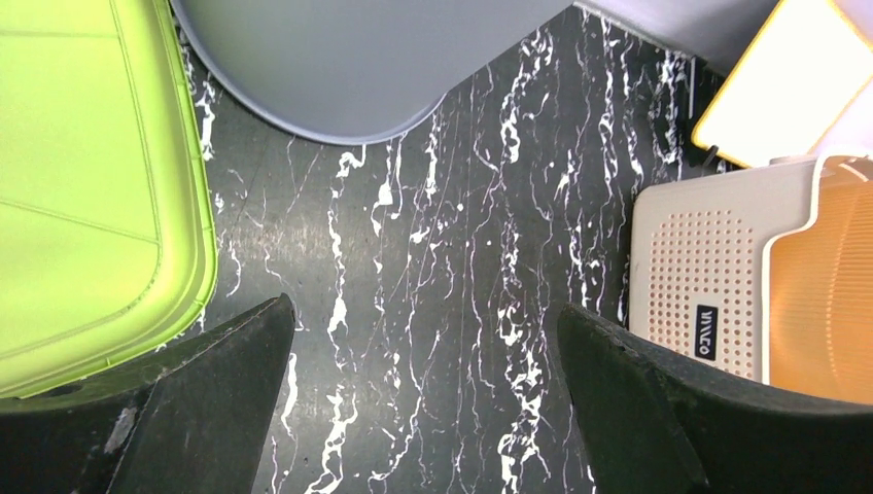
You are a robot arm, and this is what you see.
Projected onto the approach axis, the distance from the fingertips to the grey container located at (344, 67) comes to 17 cm.
Horizontally, the grey container located at (344, 67) is offset from the gripper to the left.
